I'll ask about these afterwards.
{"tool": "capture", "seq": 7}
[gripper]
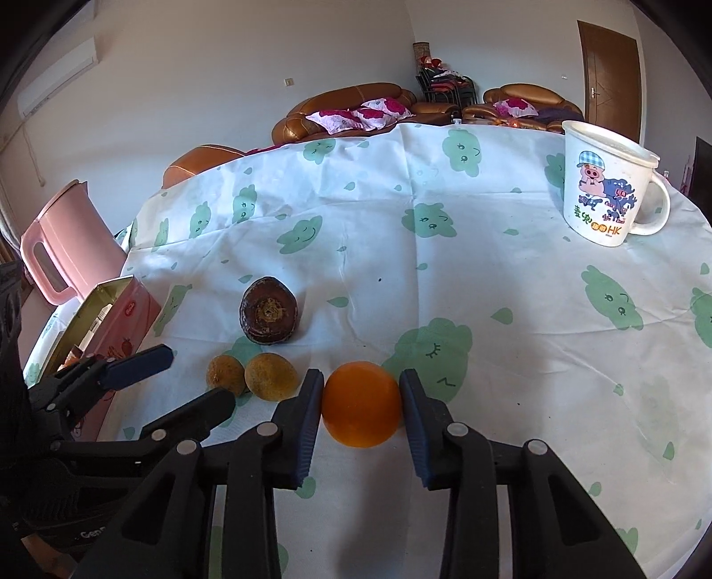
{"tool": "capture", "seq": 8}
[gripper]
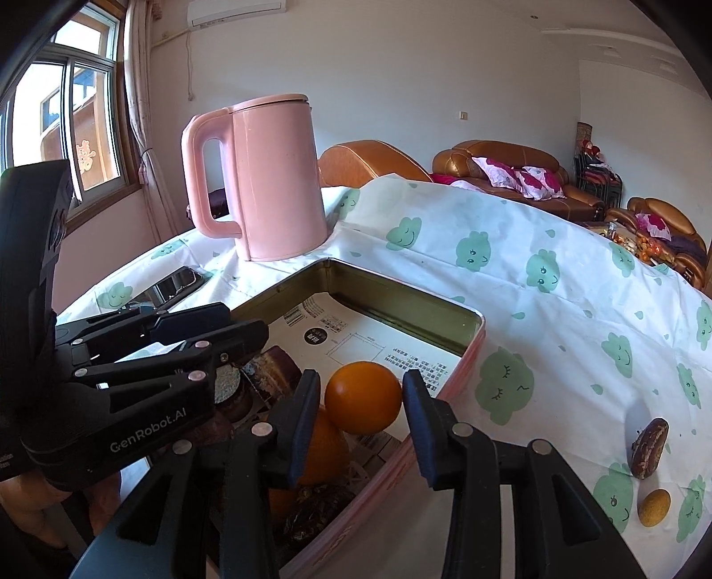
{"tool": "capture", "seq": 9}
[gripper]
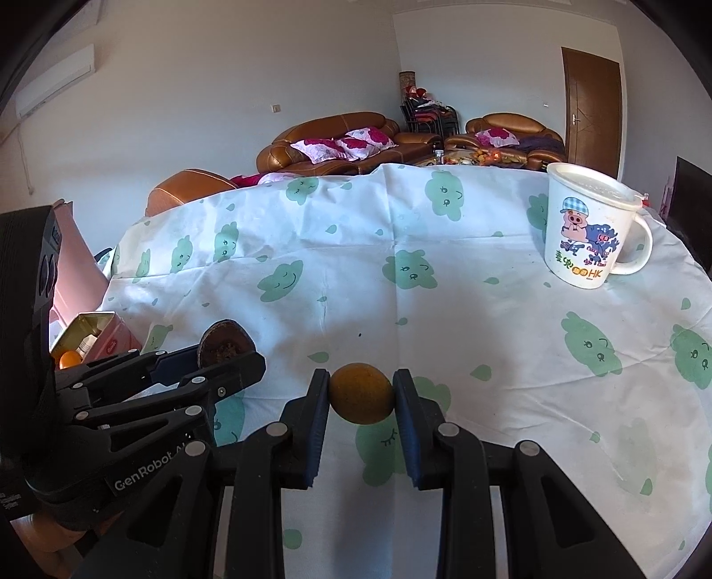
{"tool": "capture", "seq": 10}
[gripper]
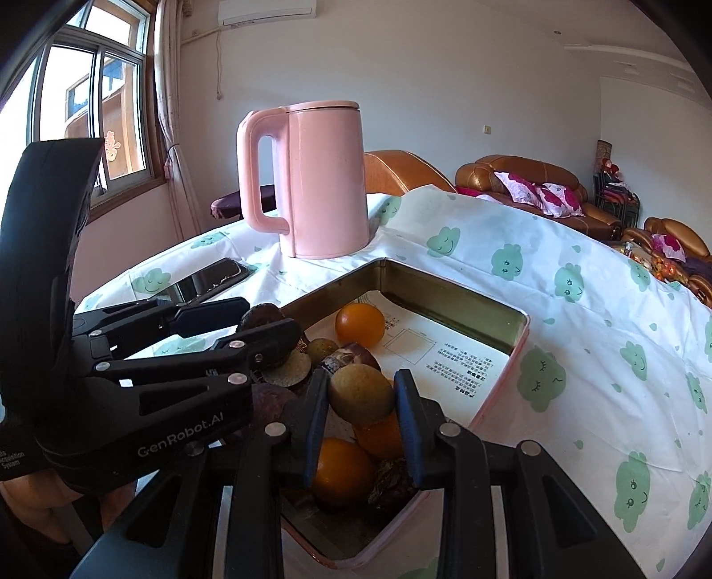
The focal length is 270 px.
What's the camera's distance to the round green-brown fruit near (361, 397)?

~10.5 cm

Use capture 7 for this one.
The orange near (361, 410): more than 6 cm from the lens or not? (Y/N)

Y

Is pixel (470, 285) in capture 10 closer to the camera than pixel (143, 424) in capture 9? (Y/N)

N

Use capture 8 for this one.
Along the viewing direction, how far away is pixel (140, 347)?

~12.4 cm

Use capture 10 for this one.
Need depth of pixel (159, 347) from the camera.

~21.4 cm

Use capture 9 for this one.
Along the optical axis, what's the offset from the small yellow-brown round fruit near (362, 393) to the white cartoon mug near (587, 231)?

~5.1 cm

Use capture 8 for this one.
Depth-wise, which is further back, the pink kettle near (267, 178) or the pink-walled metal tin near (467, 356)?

the pink kettle

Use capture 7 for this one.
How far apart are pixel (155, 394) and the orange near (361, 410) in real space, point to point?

~16.9 cm

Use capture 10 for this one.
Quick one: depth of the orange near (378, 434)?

~12.1 cm

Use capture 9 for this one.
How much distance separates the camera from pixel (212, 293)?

~26.2 cm

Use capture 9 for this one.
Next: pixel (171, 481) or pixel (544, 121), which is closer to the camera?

pixel (171, 481)

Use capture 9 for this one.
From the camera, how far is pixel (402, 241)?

~28.3 cm

